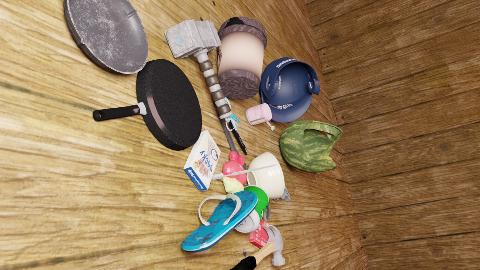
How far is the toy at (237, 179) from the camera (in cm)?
100.0
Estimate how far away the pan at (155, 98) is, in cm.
76.9
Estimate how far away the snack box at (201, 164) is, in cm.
88.9
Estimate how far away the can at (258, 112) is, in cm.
126.7
